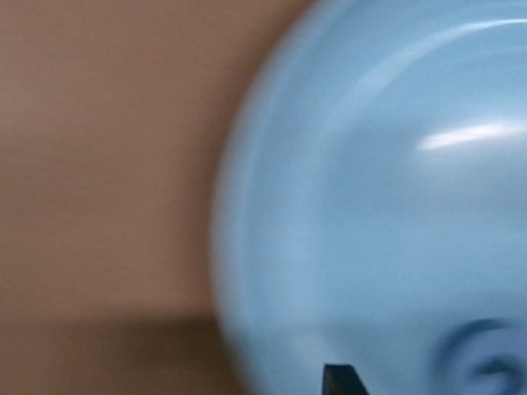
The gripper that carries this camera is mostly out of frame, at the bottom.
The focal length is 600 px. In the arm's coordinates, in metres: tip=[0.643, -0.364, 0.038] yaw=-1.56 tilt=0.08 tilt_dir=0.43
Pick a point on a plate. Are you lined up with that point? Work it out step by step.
Plate: pixel (446, 215)
Spot straight below the gripper: (158, 341)
Error right in the image ≈ 0.095 m
Error up in the image ≈ 0.044 m
Image right, in the arm's axes = (cos(yaw), sin(yaw)) = (cos(-1.56), sin(-1.56)) = (0.011, -1.000)
Image up, in the arm's axes = (-sin(yaw), cos(yaw)) = (1.000, 0.011)
Move = error right × image right + error up × image up = 0.095 × (0.011, -1.000) + 0.044 × (1.000, 0.011) = (0.045, -0.095) m
New position = tip + move = (0.643, -0.364) + (0.045, -0.095) = (0.688, -0.459) m
Distance to move = √(0.045² + (-0.095)²) = 0.105 m
Lined up (within 0.02 m)? 0.105 ≥ 0.02, so no
